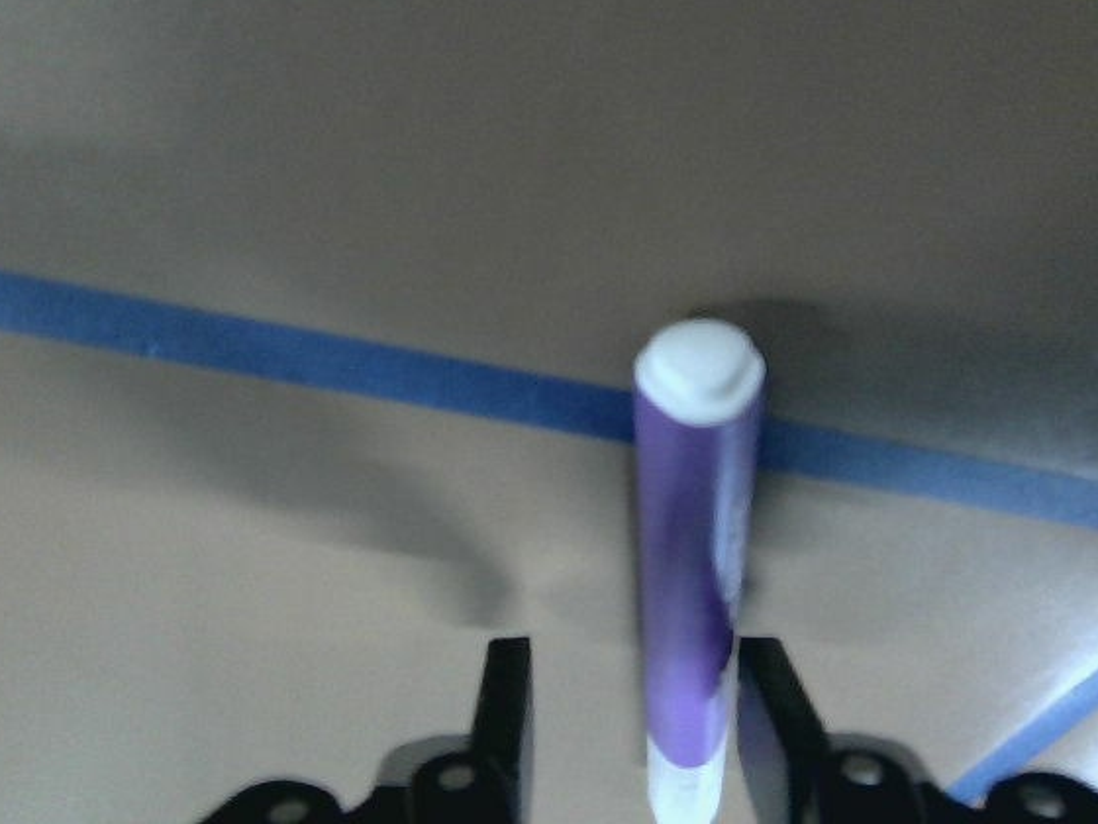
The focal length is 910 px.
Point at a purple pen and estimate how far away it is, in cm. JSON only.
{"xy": [700, 371], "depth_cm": 11.3}
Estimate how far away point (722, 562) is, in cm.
13.4
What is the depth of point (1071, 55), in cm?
9.5
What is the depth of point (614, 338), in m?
0.12
